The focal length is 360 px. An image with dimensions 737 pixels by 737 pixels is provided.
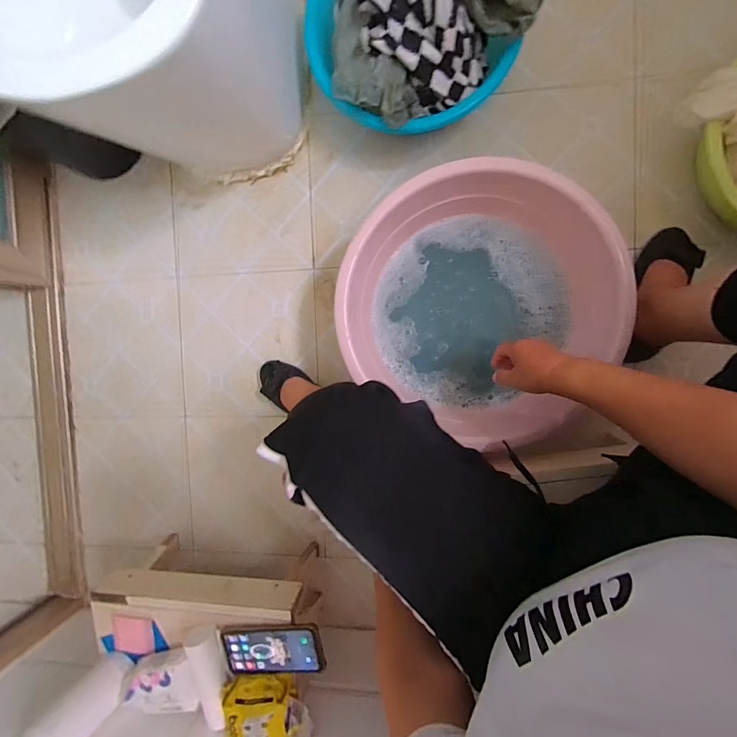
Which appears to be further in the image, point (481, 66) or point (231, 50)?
point (481, 66)

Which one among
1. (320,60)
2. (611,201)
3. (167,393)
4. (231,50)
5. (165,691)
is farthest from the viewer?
(167,393)

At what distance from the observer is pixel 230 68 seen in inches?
19.89

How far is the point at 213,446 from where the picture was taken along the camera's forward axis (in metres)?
0.788

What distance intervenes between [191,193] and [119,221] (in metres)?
0.178

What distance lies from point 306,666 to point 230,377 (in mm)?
528

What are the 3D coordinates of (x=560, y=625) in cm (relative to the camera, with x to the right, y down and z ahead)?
(12.6, 16.9, 24.0)

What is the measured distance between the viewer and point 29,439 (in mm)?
832

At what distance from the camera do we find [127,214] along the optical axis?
0.782 m

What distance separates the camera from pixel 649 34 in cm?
65.4

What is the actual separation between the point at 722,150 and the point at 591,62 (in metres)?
0.282

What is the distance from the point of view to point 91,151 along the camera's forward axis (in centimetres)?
74.2

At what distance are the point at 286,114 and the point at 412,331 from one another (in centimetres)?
45.3

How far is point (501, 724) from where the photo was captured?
0.231 metres

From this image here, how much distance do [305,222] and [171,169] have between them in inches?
12.16

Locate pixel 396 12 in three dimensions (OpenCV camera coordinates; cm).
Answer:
(4.0, -50.8, 52.0)

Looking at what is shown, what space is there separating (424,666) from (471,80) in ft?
2.620

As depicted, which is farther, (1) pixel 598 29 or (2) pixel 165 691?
(1) pixel 598 29

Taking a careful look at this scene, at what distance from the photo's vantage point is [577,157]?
27.07 inches

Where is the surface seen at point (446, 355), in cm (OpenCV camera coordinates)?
(13.9, -2.3, 64.9)

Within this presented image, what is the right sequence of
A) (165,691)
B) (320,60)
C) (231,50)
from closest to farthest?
1. (231,50)
2. (165,691)
3. (320,60)

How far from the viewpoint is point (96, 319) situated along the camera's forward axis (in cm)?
80.8

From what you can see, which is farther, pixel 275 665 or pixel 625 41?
pixel 625 41
